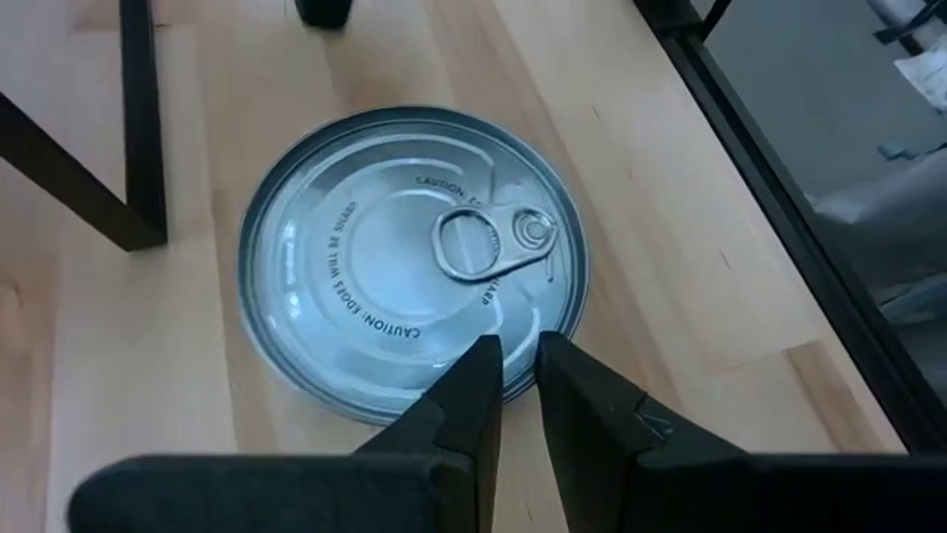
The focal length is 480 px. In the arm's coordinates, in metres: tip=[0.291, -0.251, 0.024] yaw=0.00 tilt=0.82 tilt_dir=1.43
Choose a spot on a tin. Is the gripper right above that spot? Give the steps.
Tin: at (407, 253)
Where the gripper would land: (499, 382)
Offset right in the image ≈ -0.027 m
Offset up in the image ≈ 0.024 m
Image right, in the arm's axes = (cos(yaw), sin(yaw)) = (cos(0.00), sin(0.00)) = (1.000, 0.000)
Image up, in the arm's axes = (-sin(yaw), cos(yaw)) = (0.000, 1.000)
Move = offset right * image right + offset up * image up = -0.027 * (1.000, 0.000) + 0.024 * (0.000, 1.000) = (-0.027, 0.024) m
Goal = tip + move = (0.291, -0.251) + (-0.027, 0.024) = (0.264, -0.227) m
Length of the move = sqrt((-0.027)^2 + 0.024^2) = 0.036 m
Lined up (within 0.02 m)? 0.036 >= 0.02, so no
